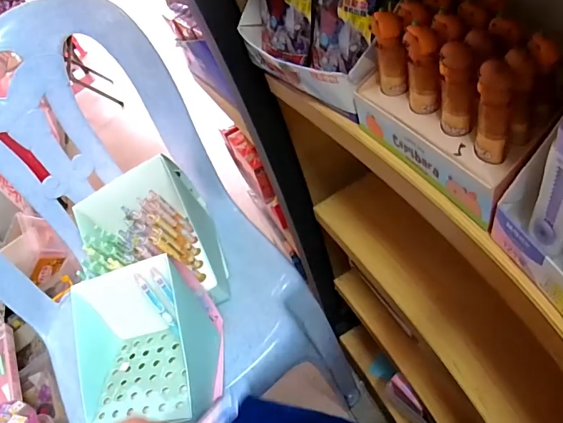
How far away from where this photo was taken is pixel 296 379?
943mm

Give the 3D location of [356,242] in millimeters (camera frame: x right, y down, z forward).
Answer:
(88, 34, 511)

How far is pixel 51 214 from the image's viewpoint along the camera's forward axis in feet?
2.12

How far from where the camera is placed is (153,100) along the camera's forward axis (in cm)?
62.7

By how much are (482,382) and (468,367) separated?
0.02 metres

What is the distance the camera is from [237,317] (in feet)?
1.84

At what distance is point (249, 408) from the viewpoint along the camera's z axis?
0.33m

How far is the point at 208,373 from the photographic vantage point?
1.546 ft

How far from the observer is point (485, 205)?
22.9 centimetres

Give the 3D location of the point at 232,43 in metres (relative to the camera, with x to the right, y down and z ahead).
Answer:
(-0.042, -0.170, 0.420)

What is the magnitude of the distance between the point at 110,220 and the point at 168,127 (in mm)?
175

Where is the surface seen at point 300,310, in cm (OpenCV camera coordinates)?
(2.8, 13.6, 60.4)

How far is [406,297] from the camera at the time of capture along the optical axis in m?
0.45

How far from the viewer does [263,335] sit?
523mm

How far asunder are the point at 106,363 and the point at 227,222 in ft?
0.93
